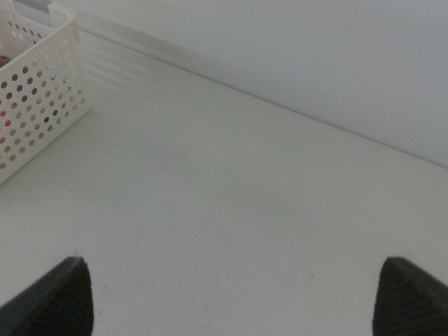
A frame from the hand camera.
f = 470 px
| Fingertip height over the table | 0.35 meters |
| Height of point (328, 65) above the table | 0.09 meters |
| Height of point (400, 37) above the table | 0.16 meters |
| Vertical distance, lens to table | 0.46 meters |
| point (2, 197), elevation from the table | 0.00 meters |
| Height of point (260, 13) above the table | 0.13 meters |
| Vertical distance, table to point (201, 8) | 0.11 meters |
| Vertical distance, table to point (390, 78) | 0.10 meters |
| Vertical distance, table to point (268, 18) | 0.13 meters |
